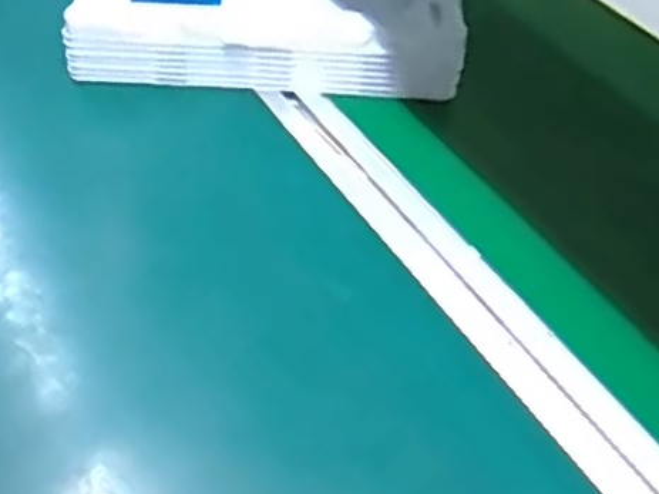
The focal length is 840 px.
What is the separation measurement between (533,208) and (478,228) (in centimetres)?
3.9

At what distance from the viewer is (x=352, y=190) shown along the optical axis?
57.5 cm

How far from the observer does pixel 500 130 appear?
630 mm

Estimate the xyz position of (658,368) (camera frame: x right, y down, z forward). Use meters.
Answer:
(0.201, 0.078, 0.574)

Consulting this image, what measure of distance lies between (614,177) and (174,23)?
31.2cm

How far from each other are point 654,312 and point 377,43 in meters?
0.25

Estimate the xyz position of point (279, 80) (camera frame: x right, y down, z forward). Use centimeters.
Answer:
(-3.8, -11.7, 60.5)

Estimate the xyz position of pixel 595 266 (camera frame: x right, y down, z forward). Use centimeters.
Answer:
(17.2, 1.5, 60.6)

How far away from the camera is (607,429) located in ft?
1.51

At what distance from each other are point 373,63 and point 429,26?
0.04 metres

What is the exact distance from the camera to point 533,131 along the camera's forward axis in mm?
622

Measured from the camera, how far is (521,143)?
62.5 cm

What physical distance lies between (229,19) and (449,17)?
0.15m

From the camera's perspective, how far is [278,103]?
0.61m

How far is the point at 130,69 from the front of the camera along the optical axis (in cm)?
60.2

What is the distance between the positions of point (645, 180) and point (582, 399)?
18.8 cm

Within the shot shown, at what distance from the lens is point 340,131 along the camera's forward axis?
0.60 metres

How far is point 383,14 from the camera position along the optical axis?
611 mm
